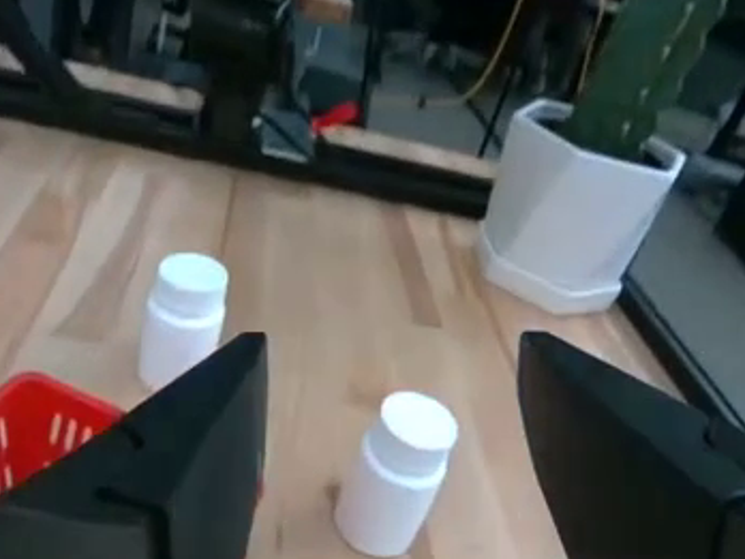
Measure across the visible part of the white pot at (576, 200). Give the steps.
Real size ≈ 12.2 cm
Opposite edges: (496, 185), (640, 239)
Apparent size = √((640 − 496)² + (239 − 185)²) = 154 px
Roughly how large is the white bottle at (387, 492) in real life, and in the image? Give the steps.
Real size ≈ 7.9 cm
Opposite edges: (361, 552), (430, 399)
Apparent size = √((430 − 361)² + (552 − 399)²) = 168 px
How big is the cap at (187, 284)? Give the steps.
Real size ≈ 3.5 cm
Opposite edges: (157, 277), (226, 294)
Apparent size = √((226 − 157)² + (294 − 277)²) = 71 px
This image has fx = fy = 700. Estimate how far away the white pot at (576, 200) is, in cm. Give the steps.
Distance = focal length × real size / apparent size = 700 × 12.2 / 154 = 55.5 cm
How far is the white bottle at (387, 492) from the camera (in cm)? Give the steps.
Distance = focal length × real size / apparent size = 700 × 7.9 / 168 = 32.9 cm
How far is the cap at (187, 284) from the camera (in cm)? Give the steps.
Distance = focal length × real size / apparent size = 700 × 3.5 / 71 = 34.5 cm
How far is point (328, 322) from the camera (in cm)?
47.9
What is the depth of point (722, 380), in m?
2.26
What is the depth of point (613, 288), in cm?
59.1
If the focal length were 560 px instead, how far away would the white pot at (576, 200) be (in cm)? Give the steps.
Distance = focal length × real size / apparent size = 560 × 12.2 / 154 = 44.4 cm
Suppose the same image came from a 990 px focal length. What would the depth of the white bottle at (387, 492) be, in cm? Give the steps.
Distance = focal length × real size / apparent size = 990 × 7.9 / 168 = 46.6 cm
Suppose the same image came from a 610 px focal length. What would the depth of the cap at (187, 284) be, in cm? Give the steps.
Distance = focal length × real size / apparent size = 610 × 3.5 / 71 = 30.1 cm
